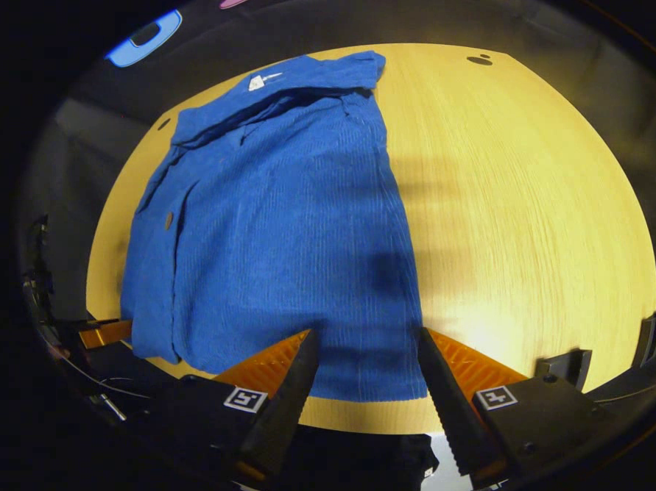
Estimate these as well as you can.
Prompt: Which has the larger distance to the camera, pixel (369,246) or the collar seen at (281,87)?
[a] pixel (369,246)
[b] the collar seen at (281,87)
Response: [b]

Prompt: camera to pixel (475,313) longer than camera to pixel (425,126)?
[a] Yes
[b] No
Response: [b]

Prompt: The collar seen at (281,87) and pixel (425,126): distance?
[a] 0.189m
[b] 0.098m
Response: [a]

